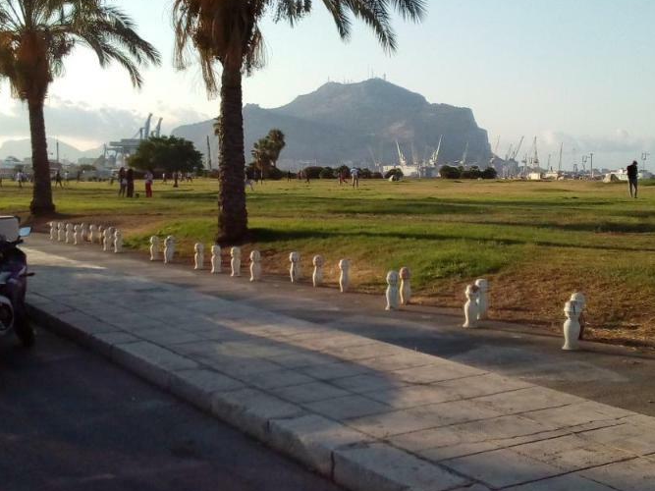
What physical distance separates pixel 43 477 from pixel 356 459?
6.50 ft

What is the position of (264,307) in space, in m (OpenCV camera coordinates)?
(-0.86, 0.85, 12.81)

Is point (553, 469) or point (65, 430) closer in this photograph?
point (553, 469)

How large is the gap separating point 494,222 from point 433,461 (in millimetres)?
14786

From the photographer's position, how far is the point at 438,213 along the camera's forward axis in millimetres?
24526

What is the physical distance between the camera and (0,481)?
5.90 m

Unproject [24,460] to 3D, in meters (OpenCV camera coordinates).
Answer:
(-2.03, 1.44, 6.35)

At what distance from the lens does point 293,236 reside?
19.3m

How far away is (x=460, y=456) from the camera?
19.6ft

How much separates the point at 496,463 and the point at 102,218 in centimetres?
2473

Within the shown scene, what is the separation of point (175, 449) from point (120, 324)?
463cm

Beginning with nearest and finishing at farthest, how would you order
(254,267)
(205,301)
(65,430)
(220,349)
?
(65,430) < (220,349) < (205,301) < (254,267)

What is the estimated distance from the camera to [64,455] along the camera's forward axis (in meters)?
6.46

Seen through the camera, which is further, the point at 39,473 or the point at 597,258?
the point at 597,258

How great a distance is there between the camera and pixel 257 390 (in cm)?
777

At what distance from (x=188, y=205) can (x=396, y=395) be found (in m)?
26.4

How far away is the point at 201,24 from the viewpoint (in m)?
18.4

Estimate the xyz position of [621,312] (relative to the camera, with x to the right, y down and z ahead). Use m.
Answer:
(3.47, 0.80, 10.87)

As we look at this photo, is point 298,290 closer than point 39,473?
No

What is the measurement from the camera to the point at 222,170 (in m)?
19.4

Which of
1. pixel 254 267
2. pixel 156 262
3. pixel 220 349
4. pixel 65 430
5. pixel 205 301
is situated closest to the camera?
pixel 65 430

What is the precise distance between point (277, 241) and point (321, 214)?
6.67 m

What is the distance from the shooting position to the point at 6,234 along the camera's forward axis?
11.1m
